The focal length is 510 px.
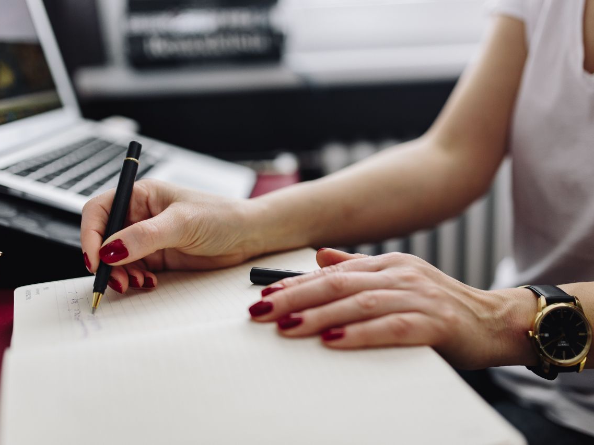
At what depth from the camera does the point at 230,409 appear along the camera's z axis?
0.90ft

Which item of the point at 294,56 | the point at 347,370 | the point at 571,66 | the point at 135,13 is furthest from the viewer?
the point at 294,56

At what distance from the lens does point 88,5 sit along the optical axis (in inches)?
51.2

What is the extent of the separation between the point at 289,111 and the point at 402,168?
0.64m

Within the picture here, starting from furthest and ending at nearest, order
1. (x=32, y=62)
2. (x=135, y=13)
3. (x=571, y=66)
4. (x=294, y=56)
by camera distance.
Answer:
(x=294, y=56)
(x=135, y=13)
(x=32, y=62)
(x=571, y=66)

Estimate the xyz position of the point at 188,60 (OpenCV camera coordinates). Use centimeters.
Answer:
(-26, -38, 120)

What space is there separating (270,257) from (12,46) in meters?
0.50

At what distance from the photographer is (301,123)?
129 cm

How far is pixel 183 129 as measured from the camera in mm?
1276

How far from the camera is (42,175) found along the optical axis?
56cm

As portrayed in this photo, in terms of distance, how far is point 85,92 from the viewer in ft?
4.05

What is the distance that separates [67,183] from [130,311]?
235 millimetres

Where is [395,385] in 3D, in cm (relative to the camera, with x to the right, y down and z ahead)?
(6, 9, 29)

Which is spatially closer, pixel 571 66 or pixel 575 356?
pixel 575 356

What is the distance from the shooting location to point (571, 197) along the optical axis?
0.63 m

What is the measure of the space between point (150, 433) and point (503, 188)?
4.11 feet

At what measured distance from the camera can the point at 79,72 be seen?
1.25m

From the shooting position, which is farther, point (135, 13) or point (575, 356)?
point (135, 13)

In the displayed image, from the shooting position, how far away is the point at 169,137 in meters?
1.29

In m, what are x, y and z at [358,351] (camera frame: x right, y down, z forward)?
(0.04, 0.08, 0.33)

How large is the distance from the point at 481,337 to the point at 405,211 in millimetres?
323

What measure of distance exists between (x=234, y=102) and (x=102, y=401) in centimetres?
105

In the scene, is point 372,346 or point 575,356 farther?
point 575,356
